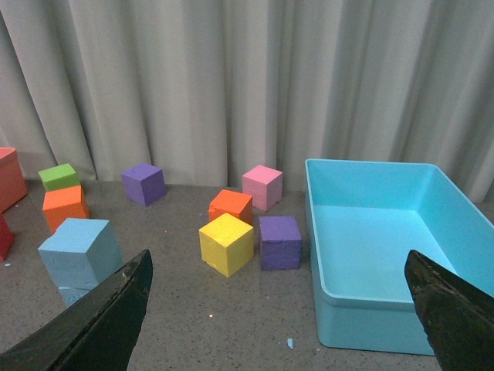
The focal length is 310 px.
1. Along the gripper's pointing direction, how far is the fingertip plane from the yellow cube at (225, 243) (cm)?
26.3 cm
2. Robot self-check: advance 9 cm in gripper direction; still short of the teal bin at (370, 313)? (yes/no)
yes
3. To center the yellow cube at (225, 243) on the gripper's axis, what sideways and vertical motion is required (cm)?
left: 4.0 cm / down: 21.6 cm
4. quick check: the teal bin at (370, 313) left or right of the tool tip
right
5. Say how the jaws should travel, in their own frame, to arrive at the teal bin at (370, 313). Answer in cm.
right: 12.0 cm / down: 20.3 cm / forward: 13.7 cm
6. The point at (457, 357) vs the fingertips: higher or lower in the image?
lower
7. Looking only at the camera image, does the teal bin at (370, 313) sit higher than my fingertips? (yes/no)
no
